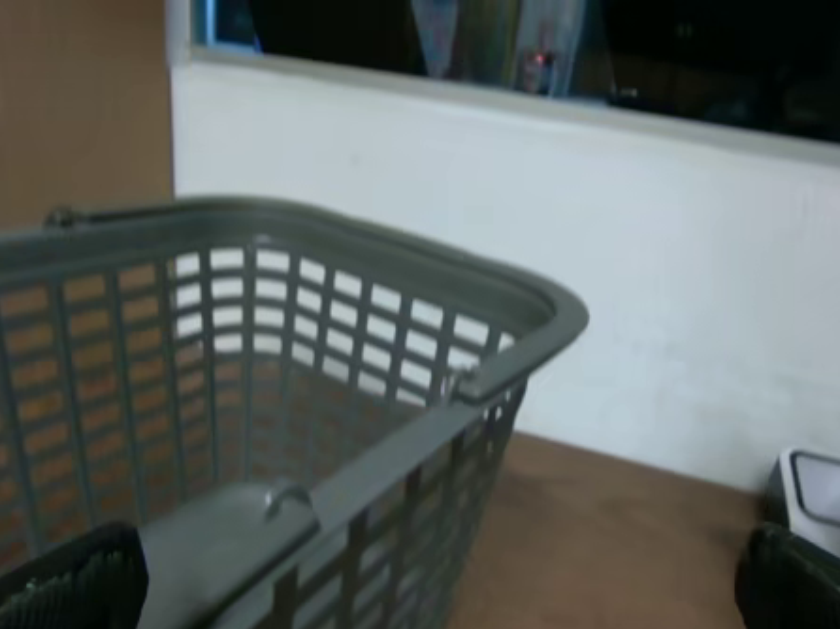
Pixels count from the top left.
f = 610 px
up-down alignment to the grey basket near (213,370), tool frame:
down by 16.5 centimetres
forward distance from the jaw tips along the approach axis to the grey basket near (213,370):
35.7 centimetres
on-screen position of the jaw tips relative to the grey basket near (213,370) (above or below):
below
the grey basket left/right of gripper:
left
